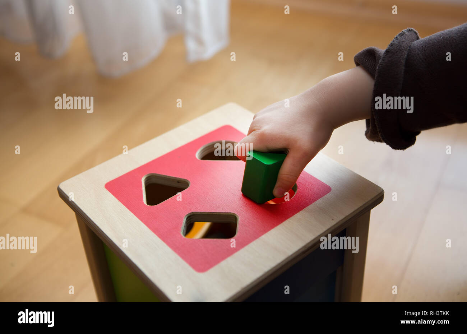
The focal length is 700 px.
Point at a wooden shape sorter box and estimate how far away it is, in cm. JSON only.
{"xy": [217, 199], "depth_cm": 46.9}
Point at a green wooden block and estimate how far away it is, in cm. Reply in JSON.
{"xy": [261, 175], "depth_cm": 45.0}
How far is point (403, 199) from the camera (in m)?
0.680
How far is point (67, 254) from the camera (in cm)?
63.5
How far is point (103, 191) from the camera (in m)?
0.475
